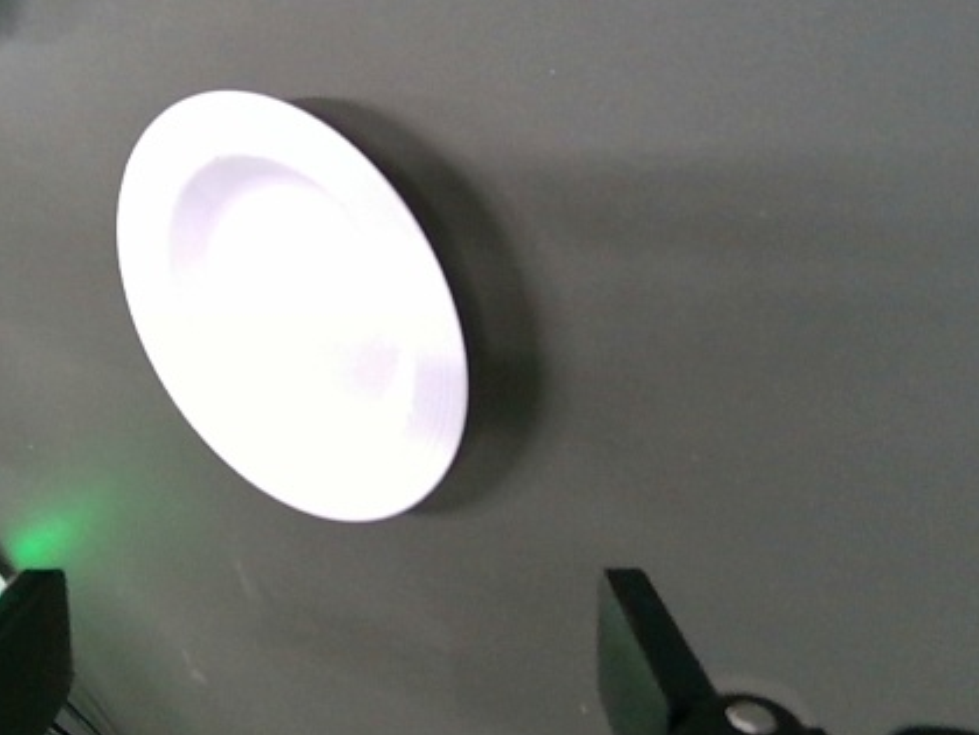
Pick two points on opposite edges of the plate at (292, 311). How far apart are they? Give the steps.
True size ≈ 21.4 cm
Edges: (178, 103), (405, 510)
Size in pixels = √((405 - 178)² + (510 - 103)²) = 466 px
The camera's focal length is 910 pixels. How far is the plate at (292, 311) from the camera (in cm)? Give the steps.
Distance from the camera = focal length · true size / size in pixels = 910 · 21.4 / 466 = 41.8 cm
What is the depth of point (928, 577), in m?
0.323
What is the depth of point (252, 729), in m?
0.671
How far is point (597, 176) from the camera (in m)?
0.341
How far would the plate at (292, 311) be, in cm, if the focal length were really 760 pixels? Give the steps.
Distance from the camera = focal length · true size / size in pixels = 760 · 21.4 / 466 = 34.9 cm
